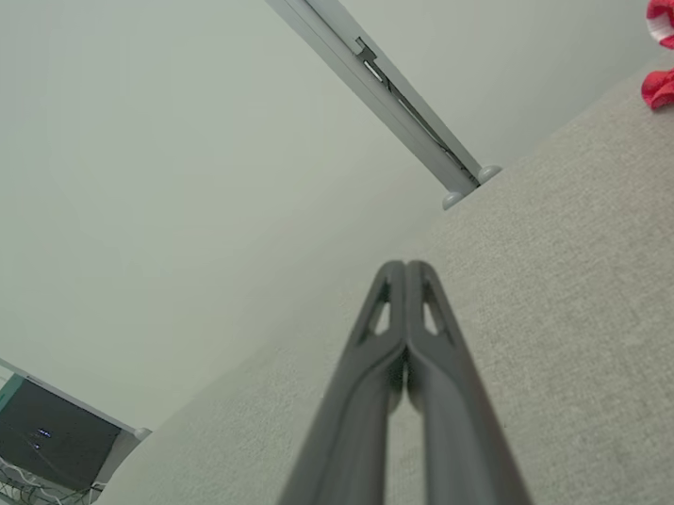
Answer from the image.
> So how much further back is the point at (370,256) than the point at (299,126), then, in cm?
11.2 centimeters.
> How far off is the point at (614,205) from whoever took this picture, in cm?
24.1 centimeters.
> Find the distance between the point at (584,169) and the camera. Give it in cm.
28.7 centimeters.
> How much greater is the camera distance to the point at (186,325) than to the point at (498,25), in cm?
41.8 centimeters.
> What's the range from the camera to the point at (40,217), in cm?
86.4 centimeters.
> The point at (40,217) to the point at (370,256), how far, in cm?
56.8 centimeters.
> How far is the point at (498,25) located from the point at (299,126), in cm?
30.6 centimeters.
